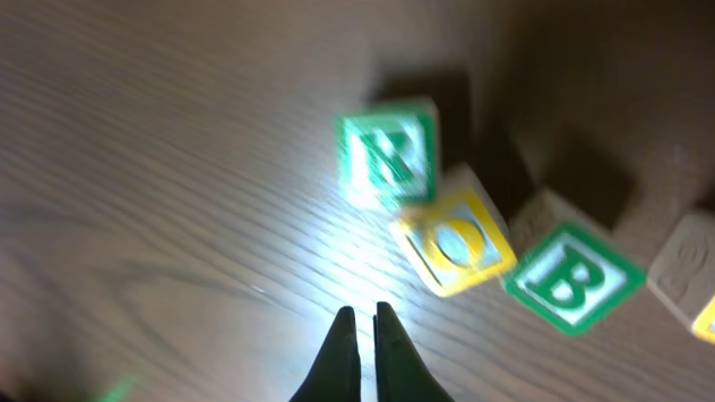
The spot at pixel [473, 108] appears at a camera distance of 13.1 centimetres.
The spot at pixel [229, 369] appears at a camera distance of 20.5 centimetres.
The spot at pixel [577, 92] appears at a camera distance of 12.1 centimetres.
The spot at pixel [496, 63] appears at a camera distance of 12.5 centimetres.
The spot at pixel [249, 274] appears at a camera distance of 18.0 centimetres.
